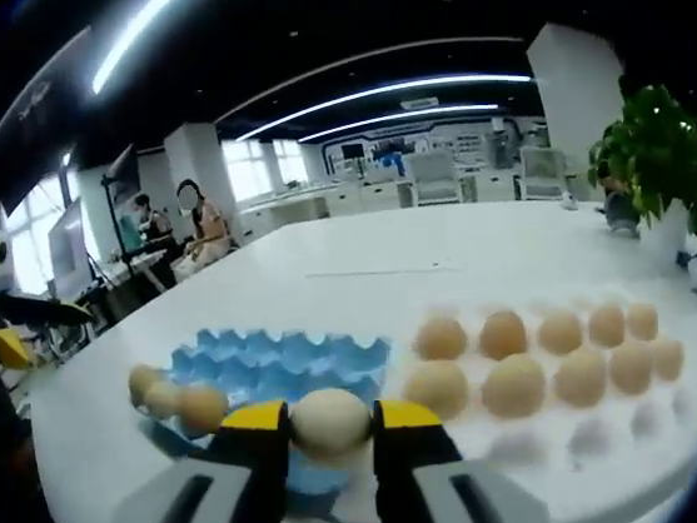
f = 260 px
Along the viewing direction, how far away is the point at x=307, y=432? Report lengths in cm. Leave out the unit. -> 8.9
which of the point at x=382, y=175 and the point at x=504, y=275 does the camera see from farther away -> point at x=382, y=175
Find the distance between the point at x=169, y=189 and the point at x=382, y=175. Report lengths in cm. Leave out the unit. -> 389.0
